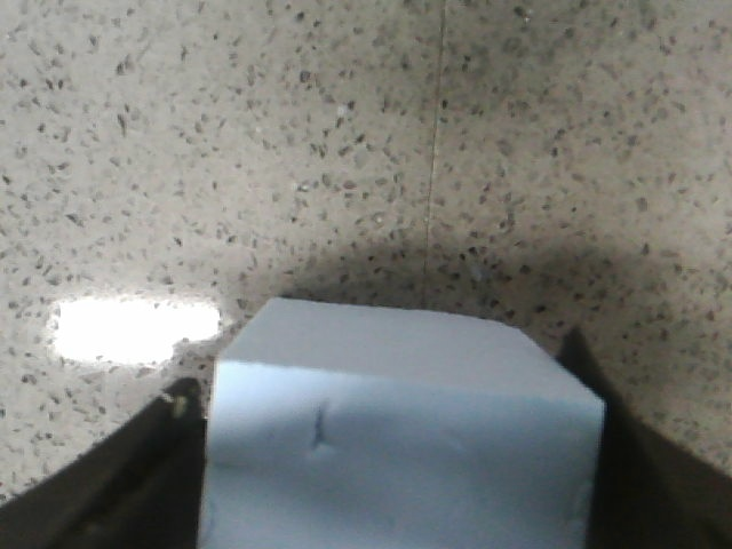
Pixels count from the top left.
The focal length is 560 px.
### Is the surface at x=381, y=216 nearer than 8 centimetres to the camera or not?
no

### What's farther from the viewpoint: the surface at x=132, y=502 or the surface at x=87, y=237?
The surface at x=87, y=237 is further.

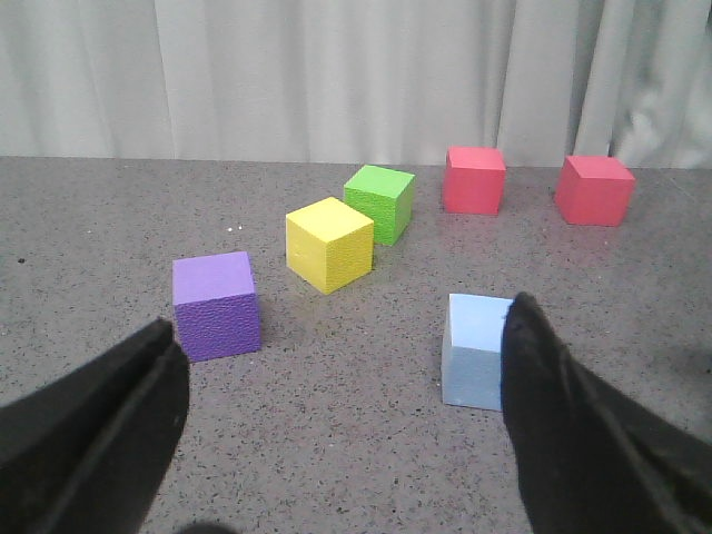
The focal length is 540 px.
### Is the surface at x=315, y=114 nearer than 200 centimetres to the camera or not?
yes

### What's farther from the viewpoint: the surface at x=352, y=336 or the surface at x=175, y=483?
The surface at x=352, y=336 is further.

